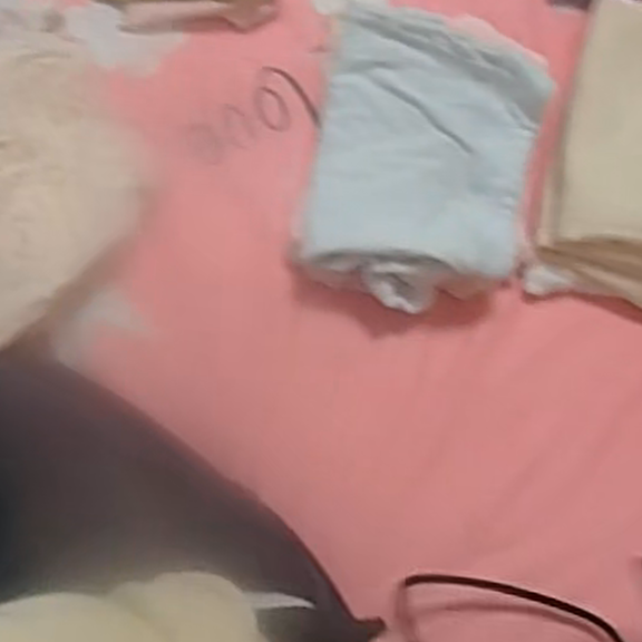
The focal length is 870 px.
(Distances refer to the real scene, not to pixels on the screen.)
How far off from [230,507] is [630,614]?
0.240 m

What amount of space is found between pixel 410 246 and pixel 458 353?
92 mm

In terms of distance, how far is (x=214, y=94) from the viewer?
54.7cm

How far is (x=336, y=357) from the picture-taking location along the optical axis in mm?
551

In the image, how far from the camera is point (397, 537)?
0.557 metres

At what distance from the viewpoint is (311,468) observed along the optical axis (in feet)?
1.791

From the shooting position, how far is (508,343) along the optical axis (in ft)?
1.875

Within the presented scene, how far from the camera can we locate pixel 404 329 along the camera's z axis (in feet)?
1.838

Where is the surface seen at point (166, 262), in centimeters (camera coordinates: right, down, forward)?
(-9.4, -3.6, 51.8)

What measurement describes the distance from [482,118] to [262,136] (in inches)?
5.28

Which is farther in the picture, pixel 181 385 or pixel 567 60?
pixel 567 60

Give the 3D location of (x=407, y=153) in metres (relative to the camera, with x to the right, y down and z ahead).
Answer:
(0.050, -0.102, 0.528)

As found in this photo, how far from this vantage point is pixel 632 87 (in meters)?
0.556

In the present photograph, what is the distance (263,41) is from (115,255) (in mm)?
180

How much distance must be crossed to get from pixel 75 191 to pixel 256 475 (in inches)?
7.91

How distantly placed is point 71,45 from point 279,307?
0.208m

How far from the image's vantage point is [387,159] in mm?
524

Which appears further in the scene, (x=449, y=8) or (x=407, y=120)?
(x=449, y=8)

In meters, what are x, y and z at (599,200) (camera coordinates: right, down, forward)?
(0.162, -0.075, 0.544)

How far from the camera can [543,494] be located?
1.866 feet
